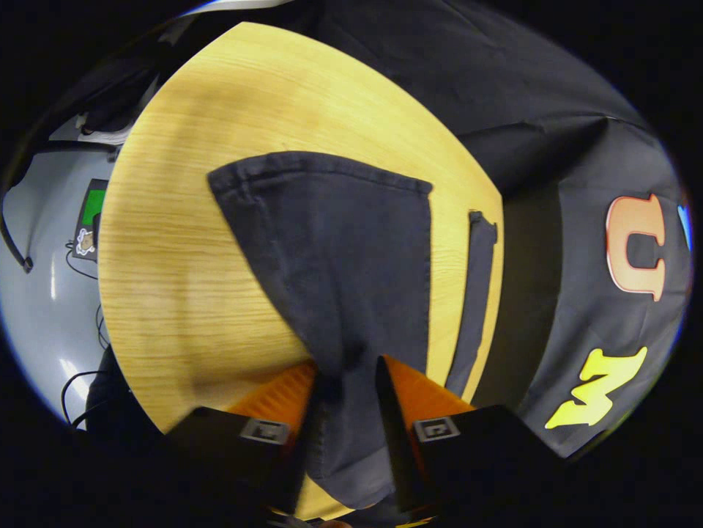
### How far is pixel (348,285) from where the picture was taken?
about 139 millimeters

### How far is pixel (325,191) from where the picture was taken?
about 123 millimeters

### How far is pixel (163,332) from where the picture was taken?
about 72 millimeters

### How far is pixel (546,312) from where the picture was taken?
about 414 millimeters

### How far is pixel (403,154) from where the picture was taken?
about 185 millimeters

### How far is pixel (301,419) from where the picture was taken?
about 70 millimeters

